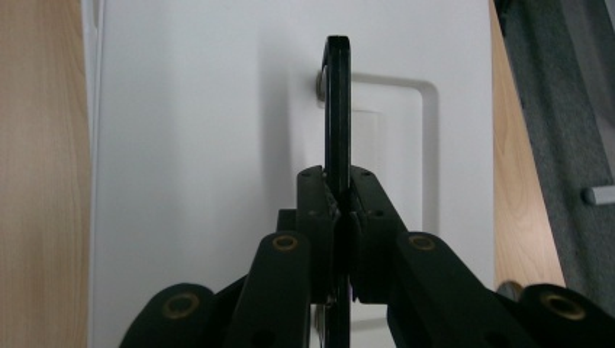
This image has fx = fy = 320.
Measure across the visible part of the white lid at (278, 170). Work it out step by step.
Physical size: about 23.2 cm
Opposite edges: (94, 174), (492, 167)
Size in pixels = sqrt((492 - 94)^2 + (174 - 167)^2) = 398 px
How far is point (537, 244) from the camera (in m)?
0.387
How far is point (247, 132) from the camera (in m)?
0.169
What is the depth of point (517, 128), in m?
0.410
